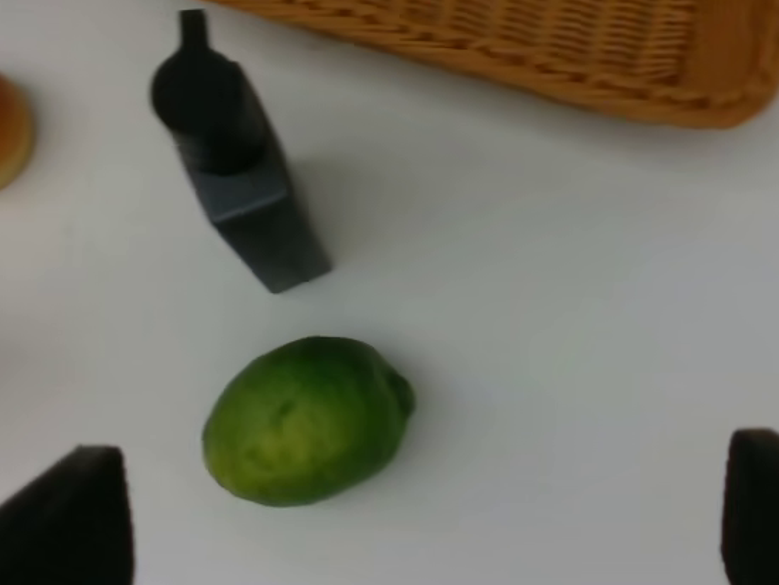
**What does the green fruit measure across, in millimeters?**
About 85 mm.

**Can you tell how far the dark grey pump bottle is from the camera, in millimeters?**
Roughly 287 mm.

